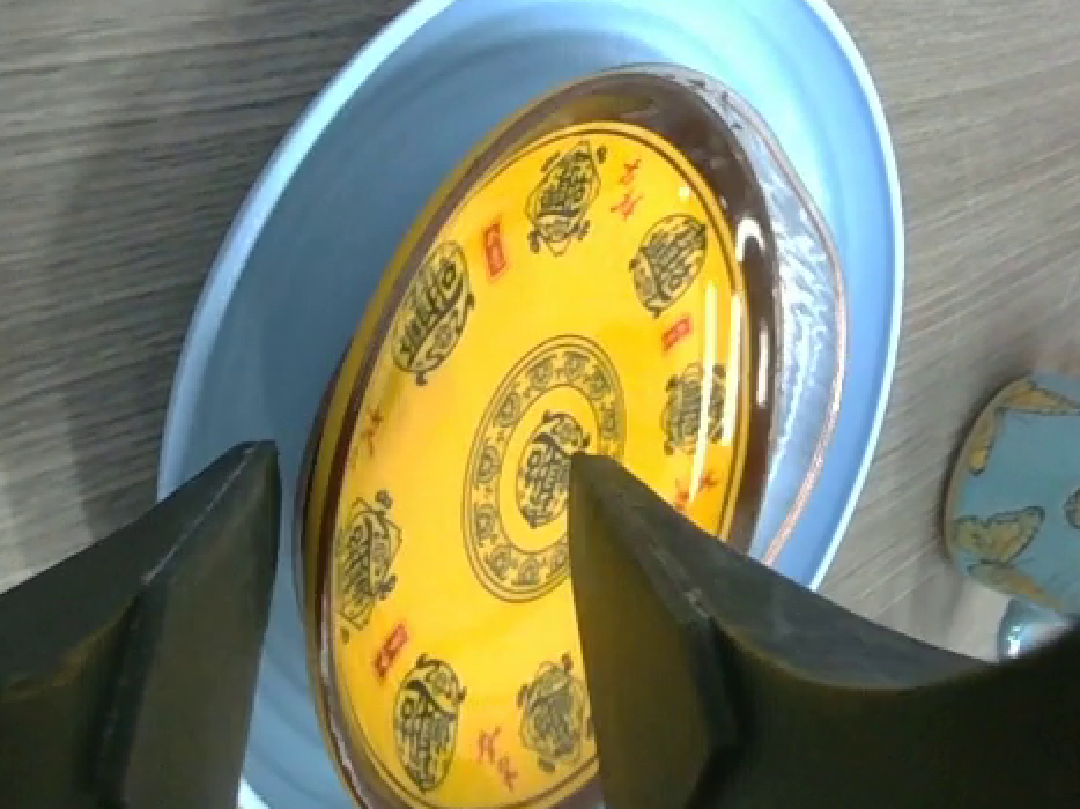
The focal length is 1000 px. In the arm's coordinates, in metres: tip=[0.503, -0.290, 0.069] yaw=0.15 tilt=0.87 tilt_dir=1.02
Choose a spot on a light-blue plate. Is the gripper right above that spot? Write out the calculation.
Light-blue plate: pixel (380, 174)
Where the gripper would land: (367, 436)
Offset right in the picture ~ 0.012 m
Offset up in the picture ~ 0.040 m
Picture right, in the arm's axes = (cos(yaw), sin(yaw)) = (cos(0.15), sin(0.15)) = (0.989, 0.149)
Picture up, in the arm's axes = (-sin(yaw), cos(yaw)) = (-0.149, 0.989)
Move = offset right * picture right + offset up * picture up = 0.012 * (0.989, 0.149) + 0.040 * (-0.149, 0.989) = (0.006, 0.041) m
Target = tip + move = (0.503, -0.290) + (0.006, 0.041) = (0.509, -0.249) m
Distance to move = sqrt(0.006**2 + 0.041**2) = 0.041 m
Lined up (within 0.02 m)? 0.041 >= 0.02, so no
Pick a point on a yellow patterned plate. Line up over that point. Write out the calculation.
Yellow patterned plate: pixel (542, 474)
Where the gripper would land: (367, 436)
Offset right in the picture ~ 0.050 m
Offset up in the picture ~ -0.023 m
Picture right, in the arm's axes = (cos(yaw), sin(yaw)) = (cos(0.15), sin(0.15)) = (0.989, 0.149)
Picture up, in the arm's axes = (-sin(yaw), cos(yaw)) = (-0.149, 0.989)
Move = offset right * picture right + offset up * picture up = 0.050 * (0.989, 0.149) + (-0.023) * (-0.149, 0.989) = (0.053, -0.015) m
Target = tip + move = (0.503, -0.290) + (0.053, -0.015) = (0.556, -0.305) m
Distance to move = sqrt(0.053**2 + (-0.015)**2) = 0.055 m
Lined up before the move (within 0.02 m)? 0.055 >= 0.02, so no
